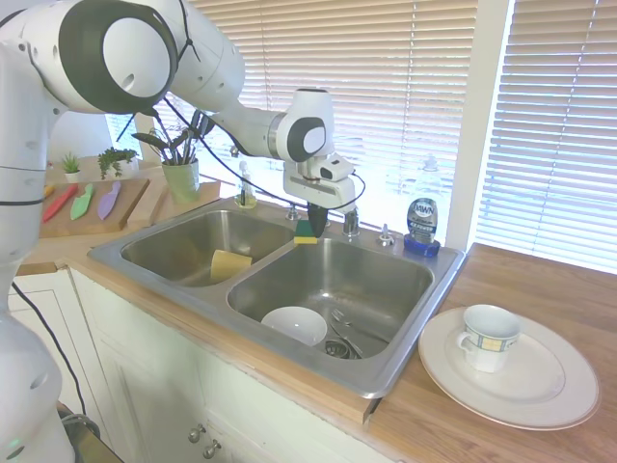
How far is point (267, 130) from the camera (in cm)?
71.0
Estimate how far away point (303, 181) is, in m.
0.88
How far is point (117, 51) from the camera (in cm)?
33.5
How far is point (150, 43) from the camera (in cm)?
35.7
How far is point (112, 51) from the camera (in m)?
0.33
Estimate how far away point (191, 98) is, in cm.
52.0
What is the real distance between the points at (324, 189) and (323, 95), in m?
0.20
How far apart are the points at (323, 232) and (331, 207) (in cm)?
11.0
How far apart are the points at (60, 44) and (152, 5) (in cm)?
13.2
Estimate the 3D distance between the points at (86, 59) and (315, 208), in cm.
60.8
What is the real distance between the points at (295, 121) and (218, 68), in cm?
21.9
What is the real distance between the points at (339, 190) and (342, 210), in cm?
4.9
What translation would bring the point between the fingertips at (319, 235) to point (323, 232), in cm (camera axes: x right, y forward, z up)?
0.9, -0.7, 0.7
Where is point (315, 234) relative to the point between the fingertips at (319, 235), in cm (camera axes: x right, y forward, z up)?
-1.0, -1.0, 0.2
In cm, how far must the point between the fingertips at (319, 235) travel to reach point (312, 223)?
4.0
